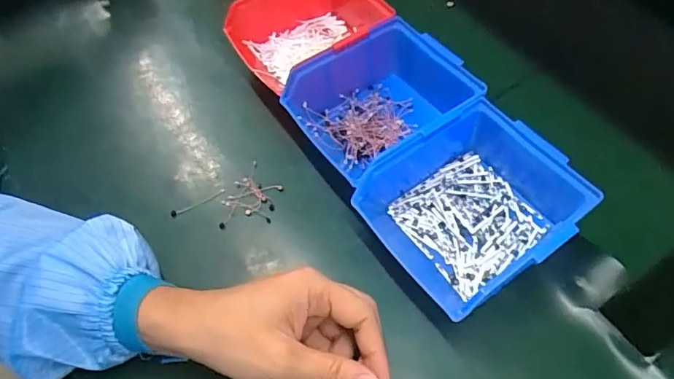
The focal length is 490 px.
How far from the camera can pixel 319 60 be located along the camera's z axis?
43.0 centimetres

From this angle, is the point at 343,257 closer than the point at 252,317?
No

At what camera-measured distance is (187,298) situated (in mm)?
309

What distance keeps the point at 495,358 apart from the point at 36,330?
30.8 centimetres

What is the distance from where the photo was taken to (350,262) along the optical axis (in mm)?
399

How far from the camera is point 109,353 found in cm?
32.6

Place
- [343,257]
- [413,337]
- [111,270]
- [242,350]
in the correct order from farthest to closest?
1. [343,257]
2. [413,337]
3. [111,270]
4. [242,350]

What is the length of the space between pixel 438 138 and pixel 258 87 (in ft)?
0.634

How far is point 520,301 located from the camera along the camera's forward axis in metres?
0.364

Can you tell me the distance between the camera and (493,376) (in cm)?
34.3

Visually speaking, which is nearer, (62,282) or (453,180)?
(62,282)

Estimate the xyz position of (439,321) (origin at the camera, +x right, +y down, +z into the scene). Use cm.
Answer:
(7.6, 9.8, 36.2)

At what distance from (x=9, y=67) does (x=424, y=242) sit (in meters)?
0.507

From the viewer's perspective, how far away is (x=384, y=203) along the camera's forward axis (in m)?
0.406

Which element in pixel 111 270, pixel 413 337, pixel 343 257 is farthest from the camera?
pixel 343 257

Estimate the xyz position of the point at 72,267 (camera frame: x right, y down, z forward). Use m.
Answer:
(-0.171, 0.050, 0.315)

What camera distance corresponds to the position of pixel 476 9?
0.922 m

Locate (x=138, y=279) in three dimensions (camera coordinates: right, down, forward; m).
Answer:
(-0.131, 0.060, 0.323)

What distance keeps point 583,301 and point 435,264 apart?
11.0cm

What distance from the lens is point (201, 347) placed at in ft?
0.957

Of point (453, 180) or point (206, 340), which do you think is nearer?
point (206, 340)

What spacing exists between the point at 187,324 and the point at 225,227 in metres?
0.133

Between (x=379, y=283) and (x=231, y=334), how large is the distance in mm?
135
